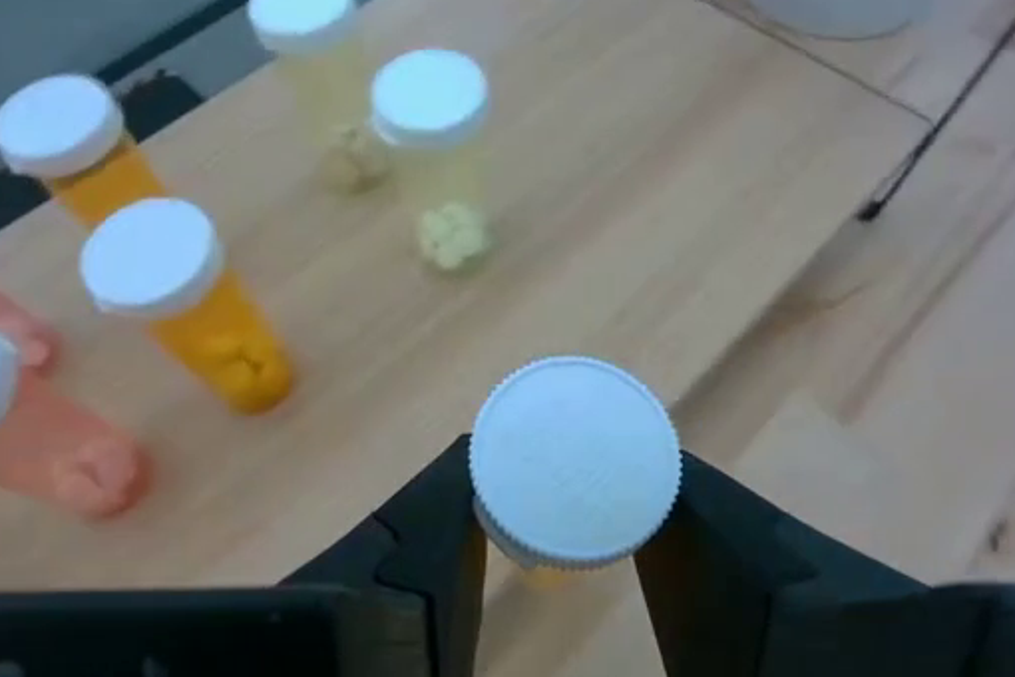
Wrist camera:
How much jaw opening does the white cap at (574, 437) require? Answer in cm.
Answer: 2.6 cm
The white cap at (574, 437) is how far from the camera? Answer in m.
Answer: 0.082 m
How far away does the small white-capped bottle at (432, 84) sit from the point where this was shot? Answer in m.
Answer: 0.146 m
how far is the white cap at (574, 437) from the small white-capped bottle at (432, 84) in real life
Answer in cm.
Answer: 9.9 cm
